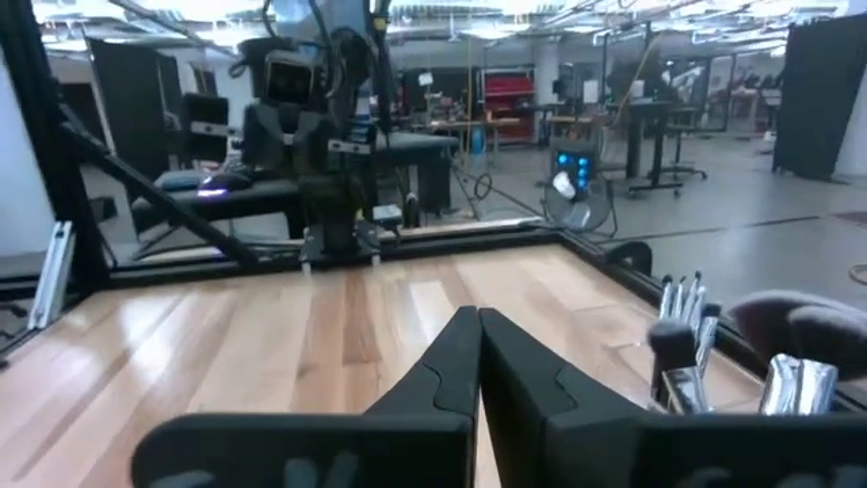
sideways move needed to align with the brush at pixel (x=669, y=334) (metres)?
0.109 right

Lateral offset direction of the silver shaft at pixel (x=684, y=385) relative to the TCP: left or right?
right

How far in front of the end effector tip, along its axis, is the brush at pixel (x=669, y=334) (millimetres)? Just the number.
98

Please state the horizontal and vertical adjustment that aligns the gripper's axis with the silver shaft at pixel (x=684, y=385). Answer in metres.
0.115 right, 0.087 down

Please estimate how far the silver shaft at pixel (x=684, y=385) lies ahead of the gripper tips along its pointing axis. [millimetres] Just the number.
86

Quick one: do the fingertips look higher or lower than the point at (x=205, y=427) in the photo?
higher

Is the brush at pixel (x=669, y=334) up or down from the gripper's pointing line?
down

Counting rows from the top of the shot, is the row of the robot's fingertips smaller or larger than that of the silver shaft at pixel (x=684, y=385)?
smaller

